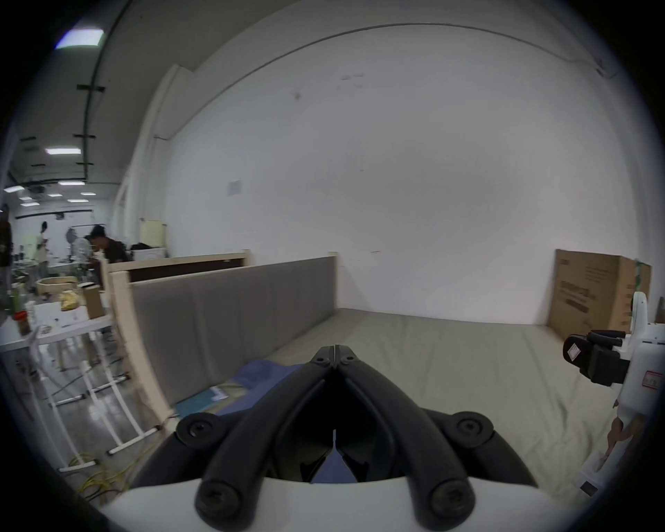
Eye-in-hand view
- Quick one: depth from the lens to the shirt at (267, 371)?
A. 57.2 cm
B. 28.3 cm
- A
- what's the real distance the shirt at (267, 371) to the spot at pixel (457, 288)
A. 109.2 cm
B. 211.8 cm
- A
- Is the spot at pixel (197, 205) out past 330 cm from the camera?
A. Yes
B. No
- B
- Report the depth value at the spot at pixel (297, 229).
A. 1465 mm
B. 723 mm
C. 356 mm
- A
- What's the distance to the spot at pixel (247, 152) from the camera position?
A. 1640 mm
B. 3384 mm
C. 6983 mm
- A
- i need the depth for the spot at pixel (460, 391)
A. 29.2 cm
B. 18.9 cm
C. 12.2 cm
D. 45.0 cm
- D
